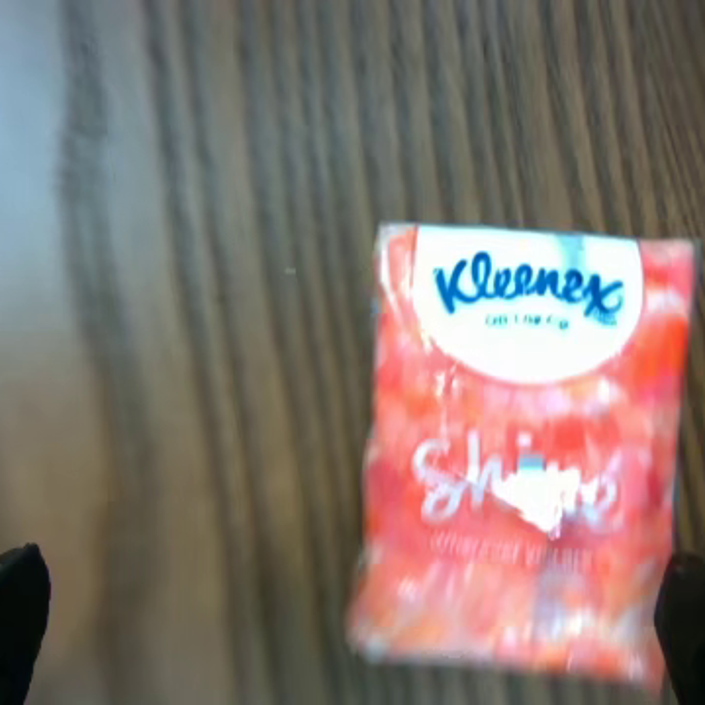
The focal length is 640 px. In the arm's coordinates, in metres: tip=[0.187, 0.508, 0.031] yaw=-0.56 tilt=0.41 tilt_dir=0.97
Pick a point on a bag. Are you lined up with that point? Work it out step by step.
Bag: pixel (535, 320)
Spot straight below the gripper: (350, 552)
Gap right in the image: about 0.029 m
Gap up in the image: about 0.040 m
Image right, in the arm's axes = (cos(yaw), sin(yaw)) = (cos(-0.56), sin(-0.56)) = (0.847, -0.531)
Image up, in the arm's axes = (-sin(yaw), cos(yaw)) = (0.531, 0.847)
Move = gap right * image right + gap up * image up = 0.029 * (0.847, -0.531) + 0.040 * (0.531, 0.847) = (0.046, 0.018) m
Goal = tip + move = (0.187, 0.508) + (0.046, 0.018) = (0.233, 0.526) m
Distance to move = sqrt(0.046^2 + 0.018^2) = 0.049 m
Lined up (within 0.02 m)? 0.049 >= 0.02, so no
